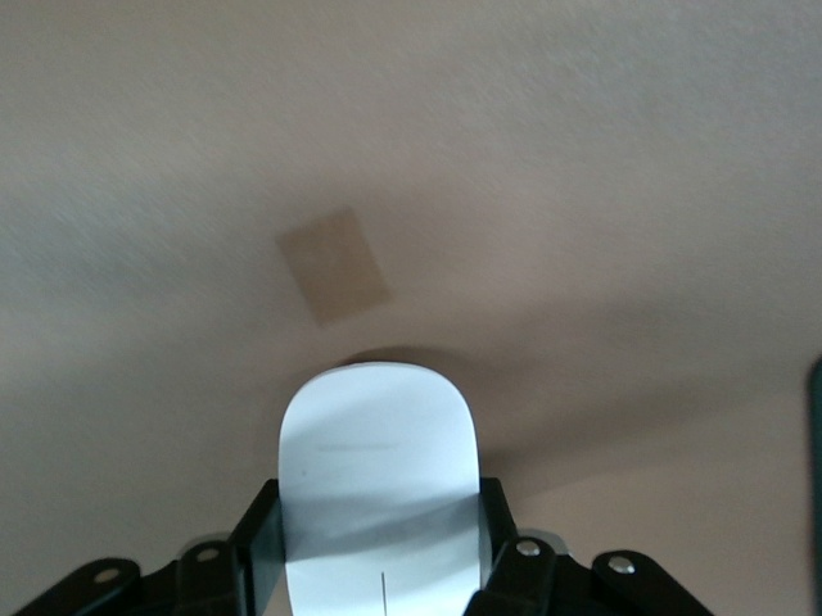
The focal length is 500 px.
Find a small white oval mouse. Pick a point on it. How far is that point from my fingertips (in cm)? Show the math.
Where the fingertips would meet: pixel (383, 501), depth ≈ 16.4 cm
Small white oval mouse: pixel (380, 462), depth ≈ 14.4 cm
Ahead = object depth − fingertip depth = 14.4 − 16.4 = -2.0 cm
Right of the fingertips ≈ 0.0 cm
Down from the fingertips ≈ -1.9 cm
Total distance = √(ahead² + right² + down²) = √((-2.0)² + 0.0² + (-1.9)²) = 2.8 cm
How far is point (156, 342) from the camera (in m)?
0.150
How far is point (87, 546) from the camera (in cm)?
16.9
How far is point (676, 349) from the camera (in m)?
0.156
